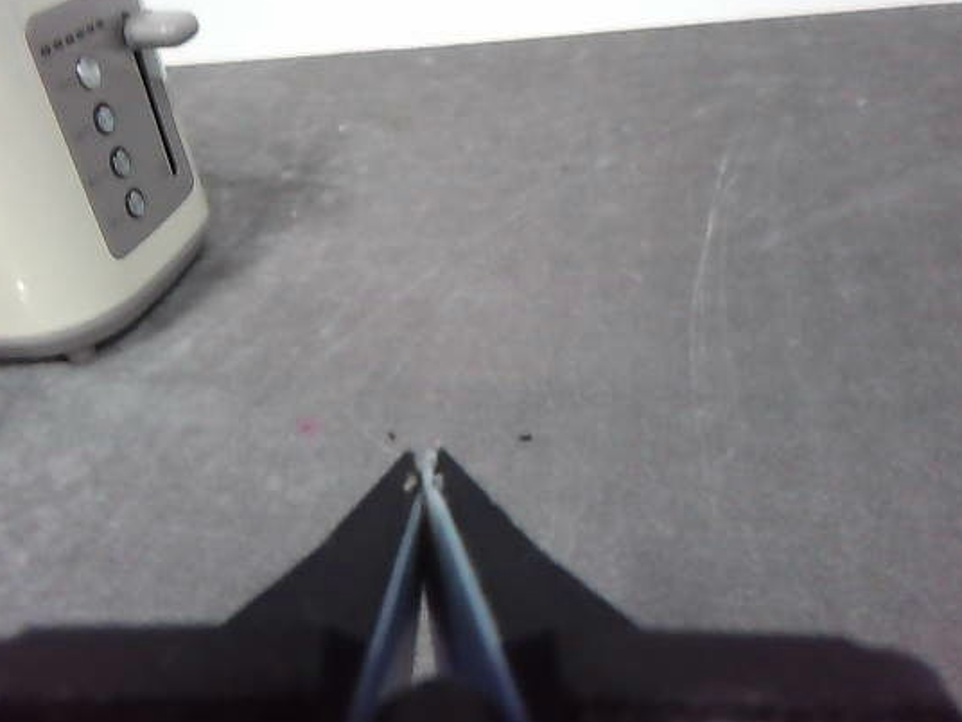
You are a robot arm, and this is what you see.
left or right for the toaster at (22, 193)
=> left
I need the approach-axis distance from the fingertips to the toaster at (22, 193). Report lengths in inches.
=> roughly 8.9 inches
